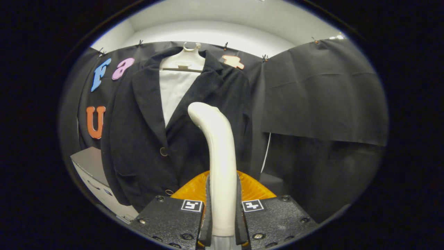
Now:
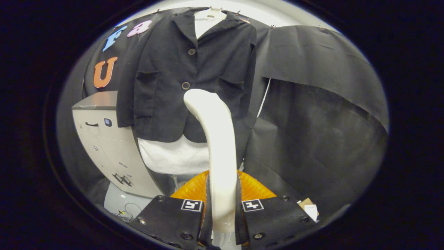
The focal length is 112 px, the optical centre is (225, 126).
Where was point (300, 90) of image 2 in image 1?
[305, 143]
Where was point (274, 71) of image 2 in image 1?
[274, 123]
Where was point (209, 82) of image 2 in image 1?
hidden
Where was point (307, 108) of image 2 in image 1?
[314, 161]
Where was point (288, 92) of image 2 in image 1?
[292, 146]
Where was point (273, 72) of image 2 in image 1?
[274, 124]
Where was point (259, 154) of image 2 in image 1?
hidden
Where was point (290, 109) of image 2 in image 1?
[295, 163]
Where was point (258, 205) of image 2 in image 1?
on the gripper
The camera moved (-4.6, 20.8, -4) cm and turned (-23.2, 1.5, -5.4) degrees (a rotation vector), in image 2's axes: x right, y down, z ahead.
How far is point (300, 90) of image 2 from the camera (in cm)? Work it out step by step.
Match in image 1: (305, 143)
Lens distortion: too large to triangulate
Estimated depth ≈ 58.7 cm
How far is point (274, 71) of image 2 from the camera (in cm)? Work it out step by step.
Match in image 1: (274, 123)
Lens distortion: too large to triangulate
Estimated depth ≈ 68.7 cm
